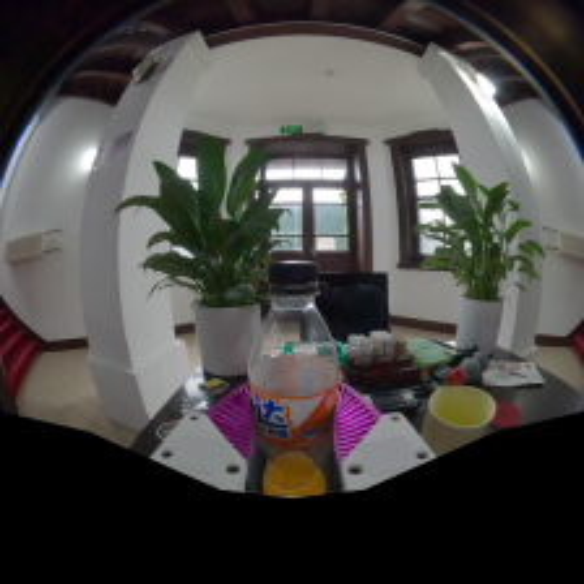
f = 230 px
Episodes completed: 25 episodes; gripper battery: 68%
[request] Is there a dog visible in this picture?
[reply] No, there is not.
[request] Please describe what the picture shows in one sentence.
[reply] The picture shows a wide-angle view of a white-walled room with dark-framed windows, where a partly filled bottle of orange drink stands in front of a dark table holding potted plants, a yellow cup and assorted small items.
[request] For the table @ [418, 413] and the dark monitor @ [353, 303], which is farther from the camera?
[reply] The dark monitor, by depth.
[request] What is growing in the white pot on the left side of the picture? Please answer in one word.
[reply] Plant
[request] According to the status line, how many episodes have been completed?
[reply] 25 episodes
